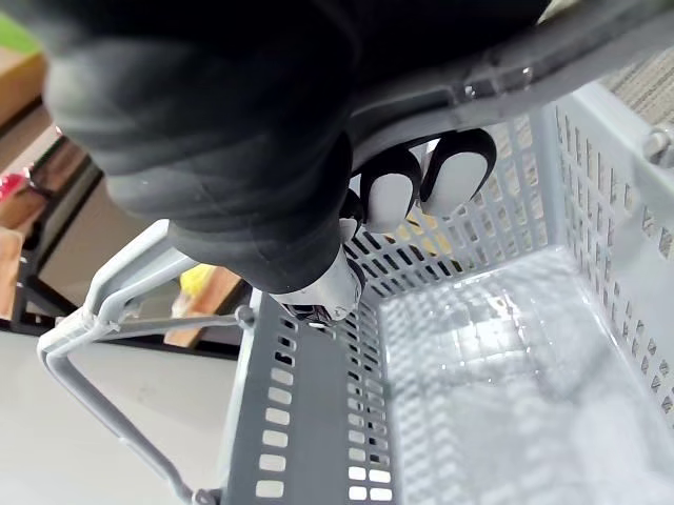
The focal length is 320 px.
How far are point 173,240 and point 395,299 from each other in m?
0.333

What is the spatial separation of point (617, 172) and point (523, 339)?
0.208 meters

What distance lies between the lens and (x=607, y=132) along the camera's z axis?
134 millimetres

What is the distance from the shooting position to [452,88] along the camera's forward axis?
0.233ft

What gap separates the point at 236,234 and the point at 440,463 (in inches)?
13.24

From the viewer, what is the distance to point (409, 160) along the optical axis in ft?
0.330

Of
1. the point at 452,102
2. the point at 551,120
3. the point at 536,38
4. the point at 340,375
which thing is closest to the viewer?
the point at 536,38

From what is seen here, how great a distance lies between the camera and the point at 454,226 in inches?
12.72

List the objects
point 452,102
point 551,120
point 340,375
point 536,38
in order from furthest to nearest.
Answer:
point 340,375 > point 551,120 > point 452,102 > point 536,38

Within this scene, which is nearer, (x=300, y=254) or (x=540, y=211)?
(x=300, y=254)

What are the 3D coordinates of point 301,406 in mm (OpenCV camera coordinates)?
(-22, 117, 263)

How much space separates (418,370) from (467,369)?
51 mm

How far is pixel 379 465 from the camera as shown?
314 millimetres

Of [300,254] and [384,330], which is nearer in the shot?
[300,254]

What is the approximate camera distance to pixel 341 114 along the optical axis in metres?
0.052

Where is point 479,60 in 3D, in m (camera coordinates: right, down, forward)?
(0.029, -0.039, 0.060)

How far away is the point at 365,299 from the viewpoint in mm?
386

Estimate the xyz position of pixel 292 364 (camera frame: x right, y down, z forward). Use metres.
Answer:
(-0.030, 0.081, 0.259)

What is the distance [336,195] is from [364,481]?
305mm

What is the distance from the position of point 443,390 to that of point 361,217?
0.955 feet

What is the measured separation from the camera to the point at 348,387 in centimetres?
31.4

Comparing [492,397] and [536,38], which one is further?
[492,397]

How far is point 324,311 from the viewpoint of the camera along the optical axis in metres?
0.129
